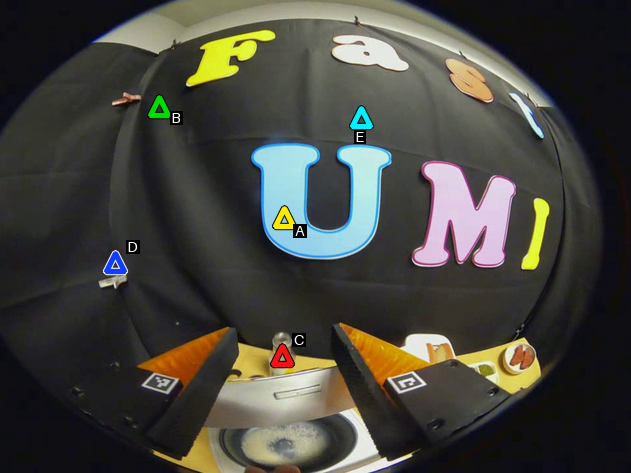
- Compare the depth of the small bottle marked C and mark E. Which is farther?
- mark E
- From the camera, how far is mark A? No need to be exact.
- 47 cm
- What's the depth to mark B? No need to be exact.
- 41 cm
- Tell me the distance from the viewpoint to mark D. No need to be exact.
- 45 cm
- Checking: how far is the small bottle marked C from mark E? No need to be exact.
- 62 cm
